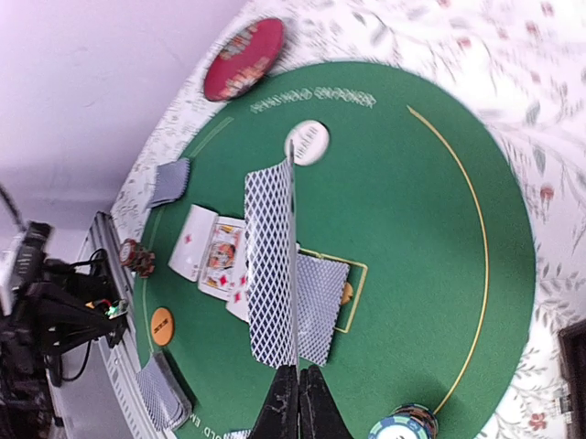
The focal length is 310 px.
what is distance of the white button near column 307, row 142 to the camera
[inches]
around 11.9 in
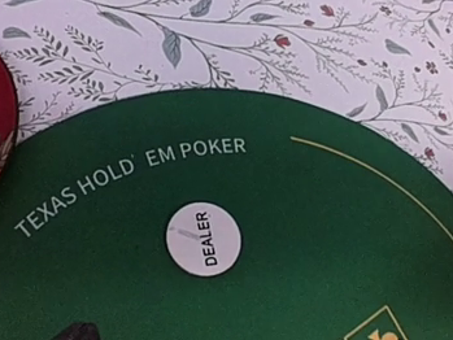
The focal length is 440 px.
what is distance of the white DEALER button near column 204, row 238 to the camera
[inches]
around 10.4 in
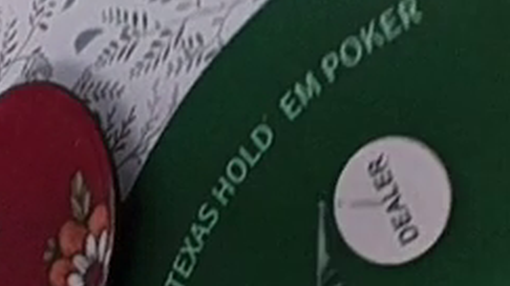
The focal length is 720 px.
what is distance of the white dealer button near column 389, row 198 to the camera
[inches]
around 10.4 in
